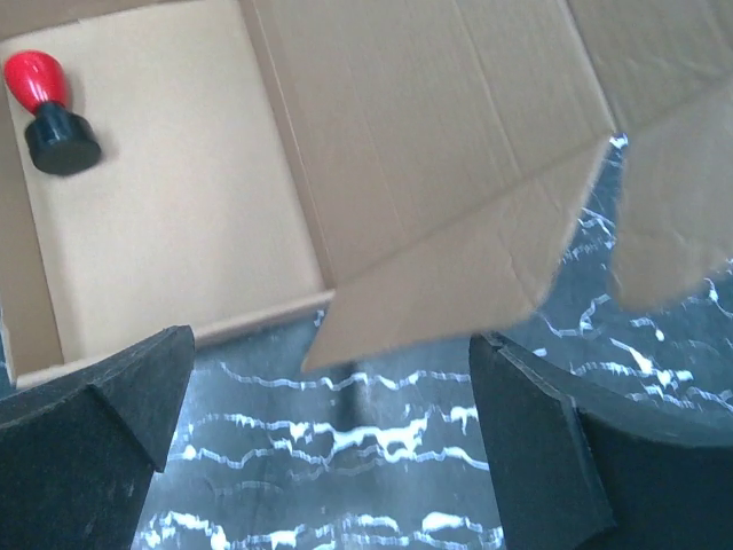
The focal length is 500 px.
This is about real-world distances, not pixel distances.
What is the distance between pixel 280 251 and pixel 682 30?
0.274 metres

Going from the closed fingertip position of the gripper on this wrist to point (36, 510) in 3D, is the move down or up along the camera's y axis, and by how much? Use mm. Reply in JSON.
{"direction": "down", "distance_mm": 17}

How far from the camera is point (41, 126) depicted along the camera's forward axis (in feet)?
1.020

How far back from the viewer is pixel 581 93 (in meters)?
0.133

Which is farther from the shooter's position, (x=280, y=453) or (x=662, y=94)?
(x=280, y=453)

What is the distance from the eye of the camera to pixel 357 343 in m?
0.215

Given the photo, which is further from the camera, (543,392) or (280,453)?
(280,453)

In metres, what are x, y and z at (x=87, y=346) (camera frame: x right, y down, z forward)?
(-0.182, 0.047, 0.316)

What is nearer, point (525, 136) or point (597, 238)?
point (525, 136)

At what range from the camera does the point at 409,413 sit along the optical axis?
334 millimetres

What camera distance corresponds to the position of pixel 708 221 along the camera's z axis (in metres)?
0.092

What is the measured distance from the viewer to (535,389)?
0.321 feet

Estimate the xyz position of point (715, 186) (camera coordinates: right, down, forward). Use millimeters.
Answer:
(65, -16, 93)

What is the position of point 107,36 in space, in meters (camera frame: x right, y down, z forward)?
(-0.197, -0.182, 0.371)

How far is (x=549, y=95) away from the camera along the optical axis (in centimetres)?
14.2

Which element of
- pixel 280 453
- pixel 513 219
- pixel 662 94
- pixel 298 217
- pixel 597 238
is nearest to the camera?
pixel 662 94

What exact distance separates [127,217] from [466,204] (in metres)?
0.258

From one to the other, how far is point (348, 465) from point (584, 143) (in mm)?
256

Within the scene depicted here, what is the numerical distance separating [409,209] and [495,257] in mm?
69

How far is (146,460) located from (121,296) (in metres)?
0.244

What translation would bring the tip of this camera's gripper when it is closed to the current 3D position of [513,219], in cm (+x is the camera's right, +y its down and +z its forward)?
(5.6, -3.6, 0.2)

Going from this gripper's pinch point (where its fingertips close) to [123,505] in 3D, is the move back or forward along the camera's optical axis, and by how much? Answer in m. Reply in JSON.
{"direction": "back", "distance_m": 0.047}

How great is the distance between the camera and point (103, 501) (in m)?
0.094

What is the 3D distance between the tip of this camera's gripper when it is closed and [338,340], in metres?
0.092

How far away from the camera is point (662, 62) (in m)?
0.113

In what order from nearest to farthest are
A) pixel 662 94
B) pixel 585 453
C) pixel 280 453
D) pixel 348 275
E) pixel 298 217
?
1. pixel 585 453
2. pixel 662 94
3. pixel 348 275
4. pixel 280 453
5. pixel 298 217

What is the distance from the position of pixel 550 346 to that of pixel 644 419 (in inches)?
11.62
